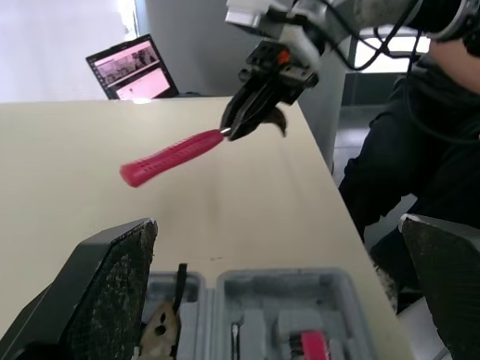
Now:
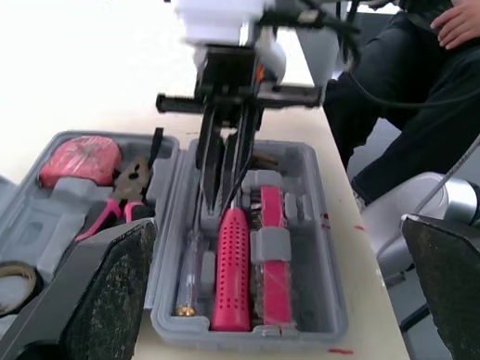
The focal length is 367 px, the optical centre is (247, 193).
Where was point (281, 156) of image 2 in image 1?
[315, 285]
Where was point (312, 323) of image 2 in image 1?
out of view
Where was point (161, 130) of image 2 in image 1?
[184, 266]
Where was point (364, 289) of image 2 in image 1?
out of view
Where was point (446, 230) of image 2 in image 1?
on the gripper
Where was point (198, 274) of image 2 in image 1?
out of view
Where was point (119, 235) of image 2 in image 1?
on the gripper
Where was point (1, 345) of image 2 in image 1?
on the gripper
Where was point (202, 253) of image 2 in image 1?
out of view
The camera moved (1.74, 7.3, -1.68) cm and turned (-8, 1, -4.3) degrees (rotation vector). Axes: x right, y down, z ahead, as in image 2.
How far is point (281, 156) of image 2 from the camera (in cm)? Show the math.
Match in image 1: (315, 285)
Lens distortion: small
Corrected for the turn = (315, 285) rotated by (8, -1, 4.3) degrees = (302, 236)
Shift in y = 236 - 156 = 80 px
Pixels from centre = 236 - 193 = 43 px
Depth = (focal length * move down - pixels from centre * move ahead) / shift = (367 * 7.3 - 43 * (-1.68)) / 80 = (2679.1 - (-72.24)) / 80 = 2751.34 / 80 = 34.4 cm
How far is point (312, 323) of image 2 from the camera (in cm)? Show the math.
Match in image 1: out of view, so can't triangulate
Depth by eye ~ 22.5 cm
